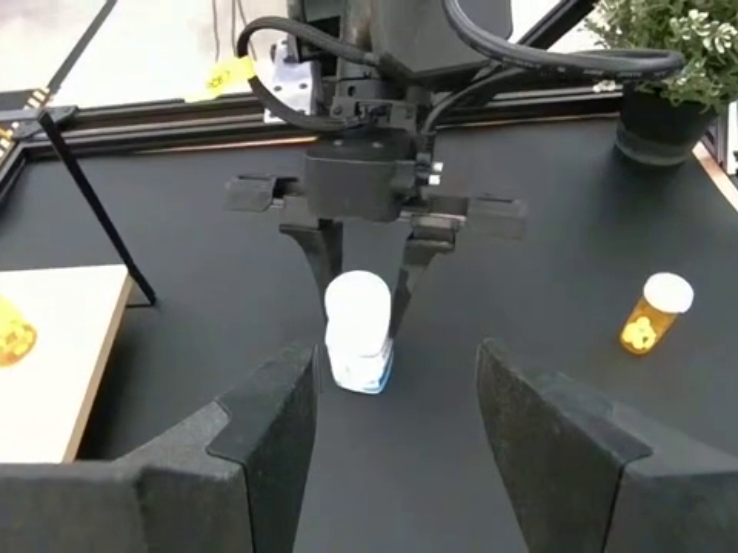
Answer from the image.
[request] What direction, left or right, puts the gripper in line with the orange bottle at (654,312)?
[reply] right
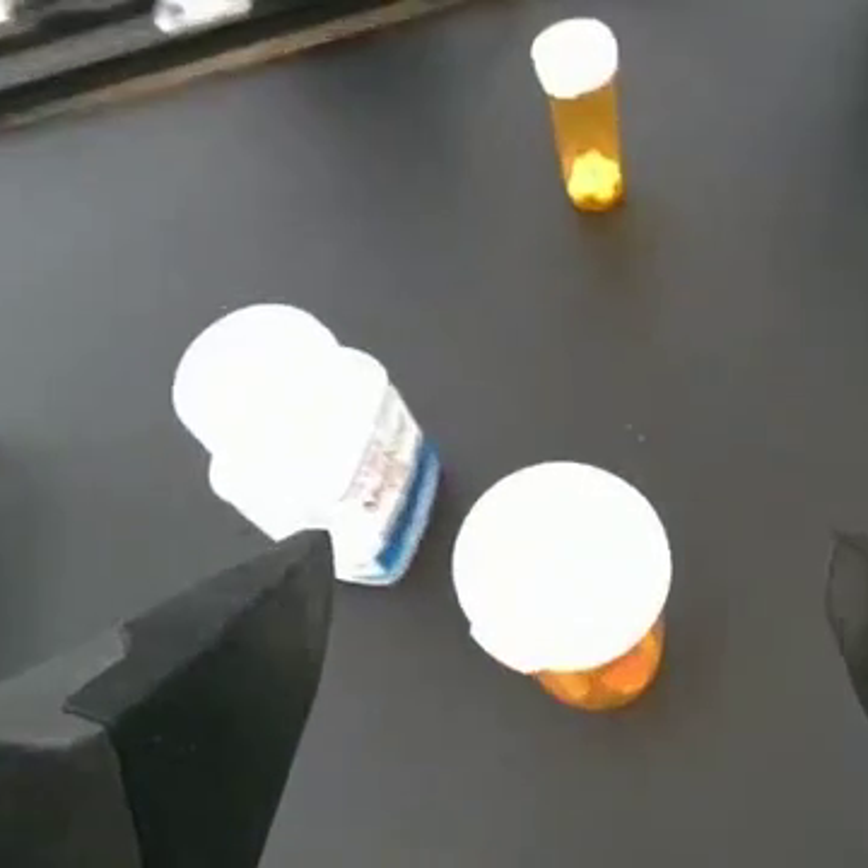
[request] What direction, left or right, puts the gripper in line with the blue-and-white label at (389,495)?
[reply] left
